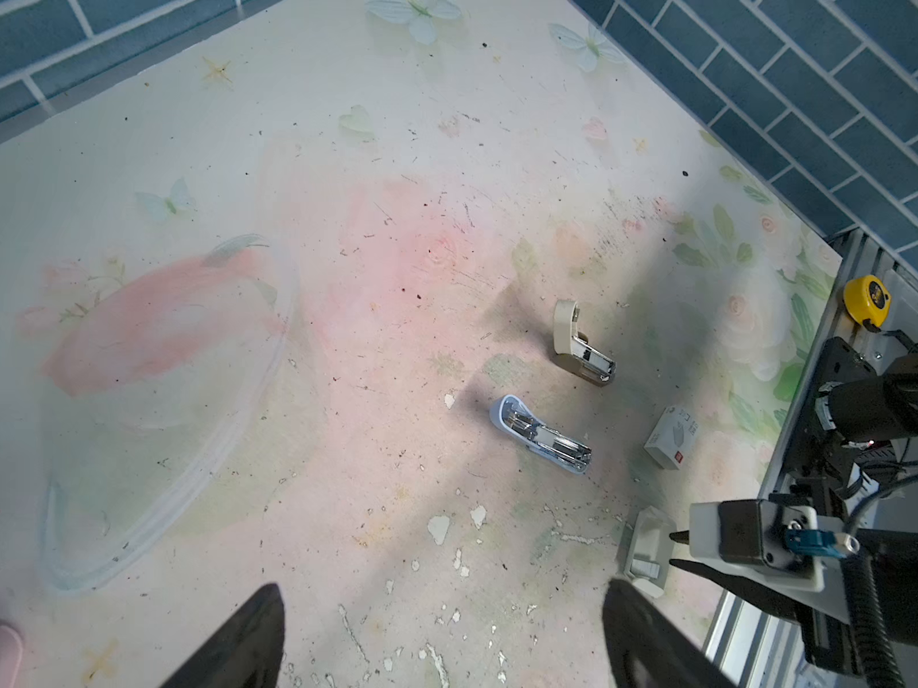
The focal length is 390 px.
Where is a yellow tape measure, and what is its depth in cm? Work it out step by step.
Position in the image: (867, 299)
Endpoints: (855, 323), (878, 278)
Span in pixels = sqrt((878 - 855)^2 + (323 - 278)^2) = 51 px
Actual span ≈ 6.3 cm
Depth = focal length * actual span / span in pixels = 390 * 6.3 / 51 = 48.2 cm
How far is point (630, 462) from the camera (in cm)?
37.3
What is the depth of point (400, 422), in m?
0.330
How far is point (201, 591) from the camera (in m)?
0.267
